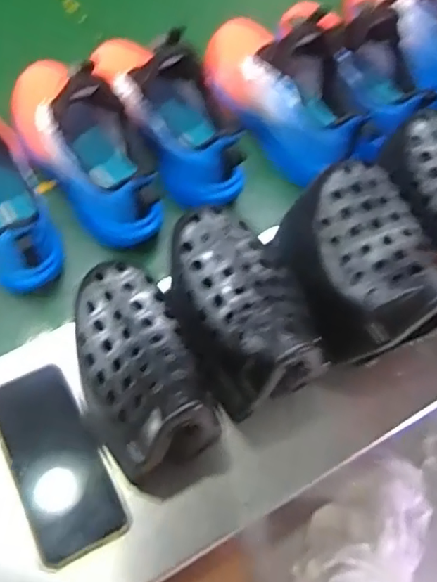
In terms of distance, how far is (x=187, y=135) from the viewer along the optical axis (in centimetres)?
64.6

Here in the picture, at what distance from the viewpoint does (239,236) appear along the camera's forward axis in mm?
417

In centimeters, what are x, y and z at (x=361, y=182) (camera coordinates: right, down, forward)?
(11.5, -8.8, 45.7)

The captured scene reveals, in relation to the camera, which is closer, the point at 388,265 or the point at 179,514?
the point at 388,265

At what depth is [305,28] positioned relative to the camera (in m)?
0.58

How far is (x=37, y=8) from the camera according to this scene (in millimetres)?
887

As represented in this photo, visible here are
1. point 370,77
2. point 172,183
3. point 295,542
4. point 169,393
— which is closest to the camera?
point 169,393

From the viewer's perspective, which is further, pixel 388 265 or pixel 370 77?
pixel 370 77

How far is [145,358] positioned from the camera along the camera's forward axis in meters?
0.38

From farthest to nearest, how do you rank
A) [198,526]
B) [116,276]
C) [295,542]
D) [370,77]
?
[295,542] > [370,77] > [198,526] > [116,276]

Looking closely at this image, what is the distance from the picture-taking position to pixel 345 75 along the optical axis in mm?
638

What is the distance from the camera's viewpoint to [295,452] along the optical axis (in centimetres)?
51.8

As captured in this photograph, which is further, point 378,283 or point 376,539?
point 376,539

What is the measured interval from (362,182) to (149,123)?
236 mm

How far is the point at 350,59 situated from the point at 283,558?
679mm

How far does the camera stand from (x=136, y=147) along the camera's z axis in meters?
0.59

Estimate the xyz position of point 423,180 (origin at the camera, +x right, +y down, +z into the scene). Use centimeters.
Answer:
(16.8, -9.1, 47.1)

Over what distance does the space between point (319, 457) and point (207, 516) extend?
117mm

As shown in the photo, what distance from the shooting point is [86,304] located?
400 millimetres

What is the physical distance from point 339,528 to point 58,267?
0.46m

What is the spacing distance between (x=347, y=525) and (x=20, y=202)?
20.68 inches

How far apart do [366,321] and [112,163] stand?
0.33 m

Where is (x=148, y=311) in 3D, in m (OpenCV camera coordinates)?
(-0.050, 0.014, 0.396)
